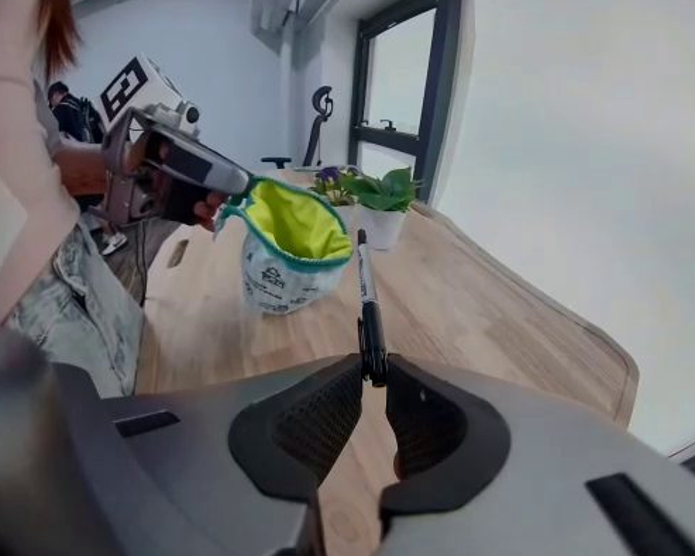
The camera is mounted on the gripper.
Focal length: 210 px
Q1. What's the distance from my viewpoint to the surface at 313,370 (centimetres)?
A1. ~9.3 centimetres

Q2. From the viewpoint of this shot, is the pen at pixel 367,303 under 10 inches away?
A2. yes

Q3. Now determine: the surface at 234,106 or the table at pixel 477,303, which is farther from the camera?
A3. the surface at 234,106

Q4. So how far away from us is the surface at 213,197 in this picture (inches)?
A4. ~7.1 inches

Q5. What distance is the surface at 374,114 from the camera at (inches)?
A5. ~52.5 inches

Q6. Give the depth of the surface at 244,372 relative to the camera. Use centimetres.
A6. ~24.9 centimetres

